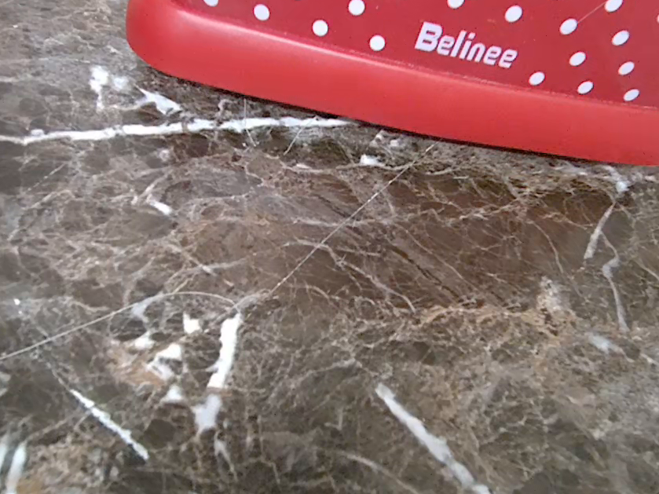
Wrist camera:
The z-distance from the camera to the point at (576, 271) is 23.8 cm.
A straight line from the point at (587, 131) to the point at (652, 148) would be 3.8 cm long.
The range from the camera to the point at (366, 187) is 23.6 cm.
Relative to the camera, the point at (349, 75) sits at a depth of 22.7 cm.
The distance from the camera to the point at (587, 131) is 25.1 cm.
